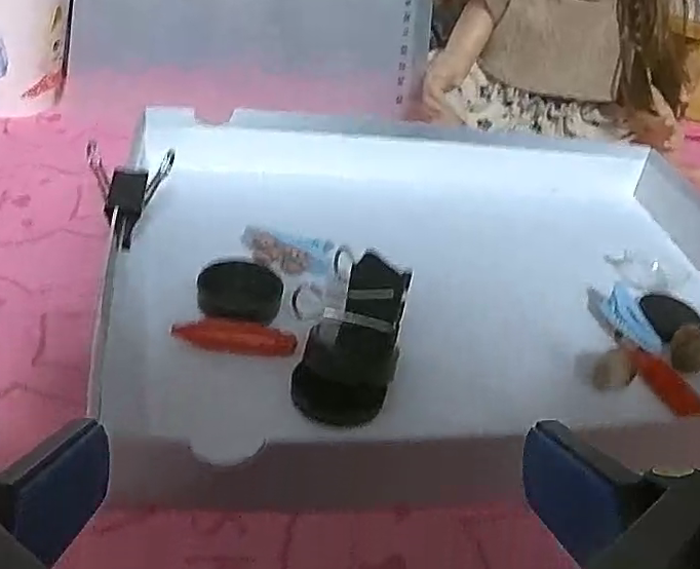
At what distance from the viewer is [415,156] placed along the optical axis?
1.321 ft

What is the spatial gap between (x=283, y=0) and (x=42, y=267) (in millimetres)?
229

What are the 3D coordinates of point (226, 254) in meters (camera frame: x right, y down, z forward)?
(-0.053, -0.013, 0.327)

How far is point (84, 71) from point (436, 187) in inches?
8.47

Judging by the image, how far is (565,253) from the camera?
1.223 feet

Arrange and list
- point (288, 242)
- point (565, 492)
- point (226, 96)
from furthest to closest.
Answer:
point (226, 96) > point (288, 242) > point (565, 492)

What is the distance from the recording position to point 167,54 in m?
0.430

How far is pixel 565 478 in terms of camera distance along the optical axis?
122mm

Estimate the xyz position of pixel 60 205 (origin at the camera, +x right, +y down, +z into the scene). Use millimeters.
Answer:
(-138, -37, 346)

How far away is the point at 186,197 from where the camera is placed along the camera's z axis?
0.360 m

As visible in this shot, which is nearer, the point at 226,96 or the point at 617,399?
the point at 617,399

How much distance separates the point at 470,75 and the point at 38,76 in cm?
27.2

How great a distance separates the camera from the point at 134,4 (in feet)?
1.372

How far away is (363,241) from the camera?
0.350 meters

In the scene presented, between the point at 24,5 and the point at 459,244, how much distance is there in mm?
273

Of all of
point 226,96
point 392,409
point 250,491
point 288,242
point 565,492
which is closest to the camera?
point 565,492

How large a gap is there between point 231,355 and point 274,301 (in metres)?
0.029

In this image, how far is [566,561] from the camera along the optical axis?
22.0 centimetres

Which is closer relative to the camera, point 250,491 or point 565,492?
point 565,492

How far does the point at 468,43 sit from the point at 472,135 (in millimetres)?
86

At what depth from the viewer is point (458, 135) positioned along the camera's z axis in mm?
410

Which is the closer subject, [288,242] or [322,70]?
[288,242]

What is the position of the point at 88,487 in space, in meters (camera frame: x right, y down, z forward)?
(-0.045, 0.035, 0.123)
